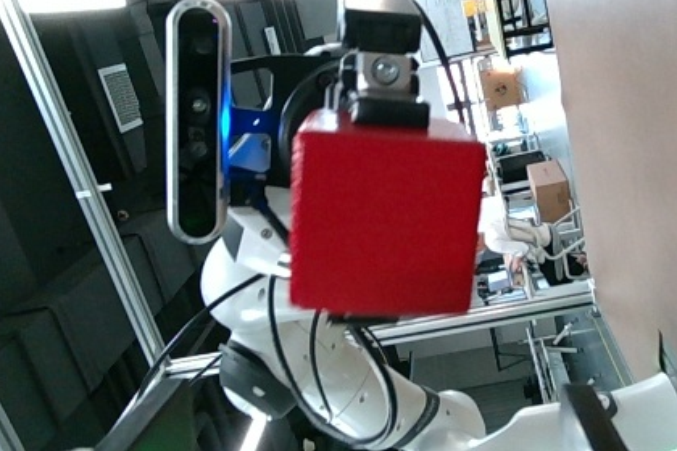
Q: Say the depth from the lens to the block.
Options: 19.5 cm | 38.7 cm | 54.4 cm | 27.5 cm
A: 19.5 cm
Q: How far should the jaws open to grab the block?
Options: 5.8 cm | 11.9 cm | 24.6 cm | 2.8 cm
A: 5.8 cm
